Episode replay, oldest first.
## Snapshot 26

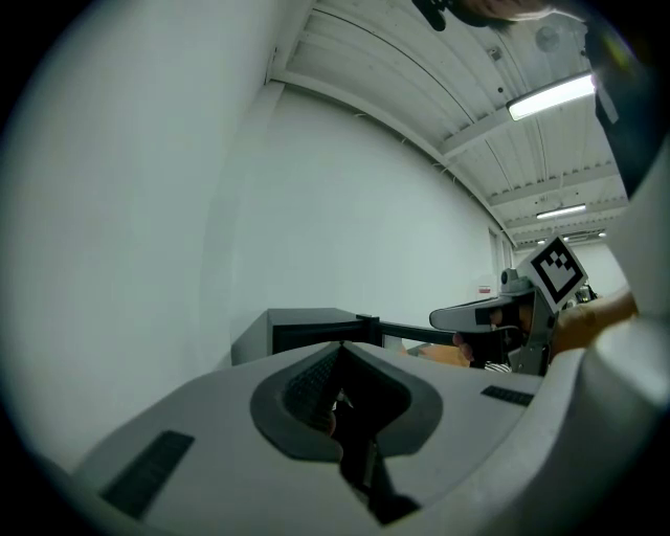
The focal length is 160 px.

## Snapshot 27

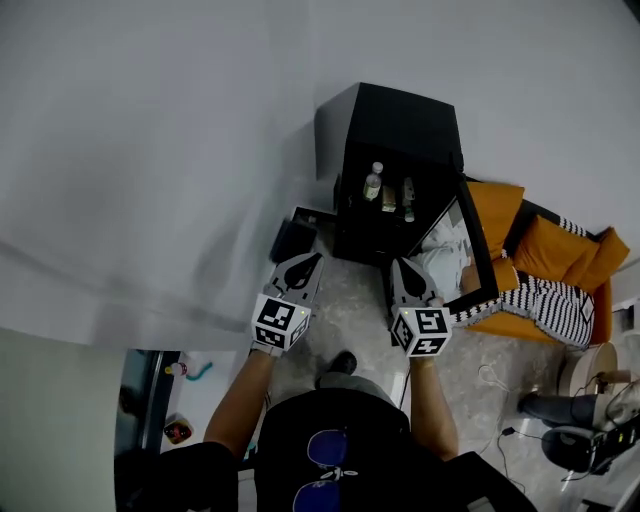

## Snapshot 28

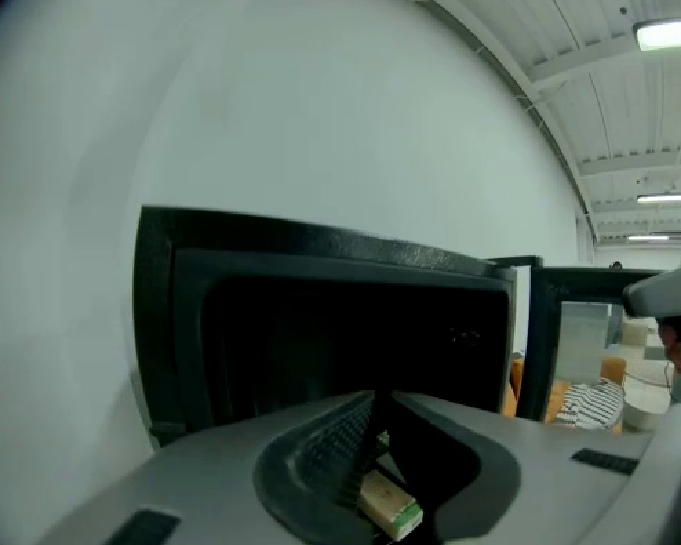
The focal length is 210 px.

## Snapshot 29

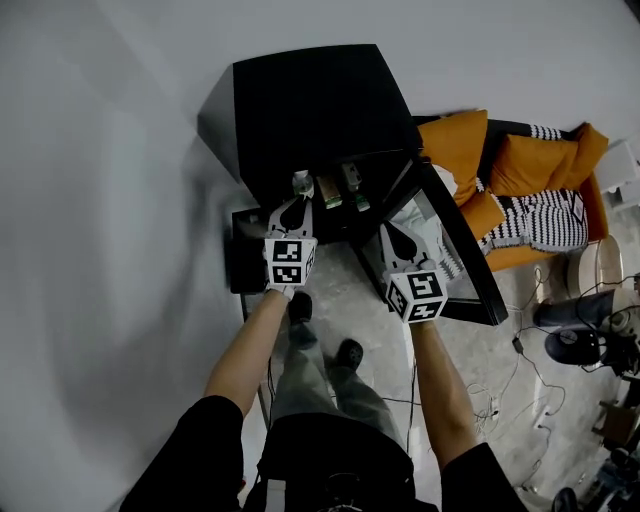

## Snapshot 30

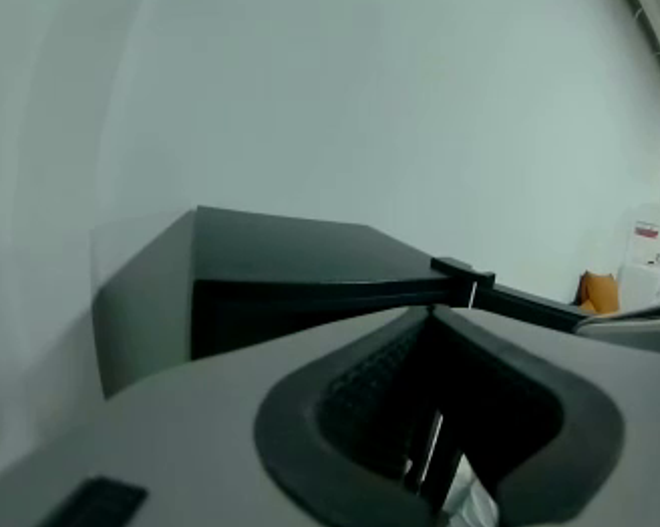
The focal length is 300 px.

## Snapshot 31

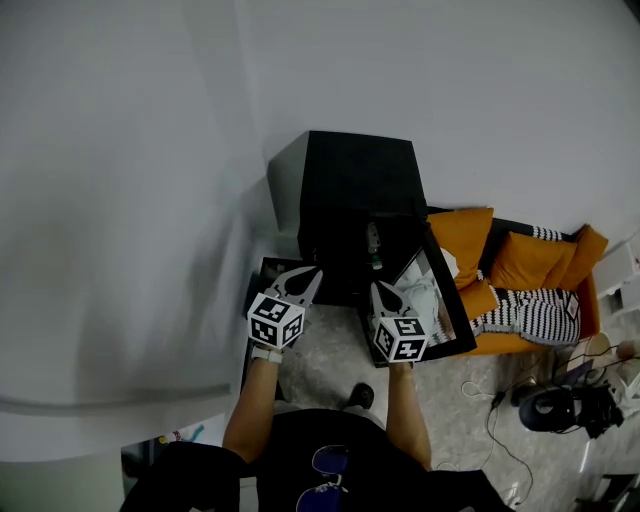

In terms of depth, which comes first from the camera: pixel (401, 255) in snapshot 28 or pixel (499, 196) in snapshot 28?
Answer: pixel (401, 255) in snapshot 28
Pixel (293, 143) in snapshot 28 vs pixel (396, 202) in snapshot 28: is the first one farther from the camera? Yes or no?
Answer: no
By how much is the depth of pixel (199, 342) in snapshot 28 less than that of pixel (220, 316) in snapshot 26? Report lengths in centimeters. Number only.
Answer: 49.2
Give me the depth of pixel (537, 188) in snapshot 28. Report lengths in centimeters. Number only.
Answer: 112.3
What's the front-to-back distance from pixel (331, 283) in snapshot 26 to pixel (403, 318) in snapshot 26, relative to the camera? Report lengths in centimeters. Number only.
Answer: 24.5
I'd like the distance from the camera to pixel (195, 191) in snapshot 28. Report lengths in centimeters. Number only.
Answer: 38.0
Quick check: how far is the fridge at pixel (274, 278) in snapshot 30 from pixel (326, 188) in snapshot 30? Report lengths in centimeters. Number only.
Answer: 38.3
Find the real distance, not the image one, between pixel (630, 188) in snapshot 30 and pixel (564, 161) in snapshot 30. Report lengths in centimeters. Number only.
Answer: 120.5
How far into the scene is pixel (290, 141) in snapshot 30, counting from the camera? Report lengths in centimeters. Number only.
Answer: 59.8
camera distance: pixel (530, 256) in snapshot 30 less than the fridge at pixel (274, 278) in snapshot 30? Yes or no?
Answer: no
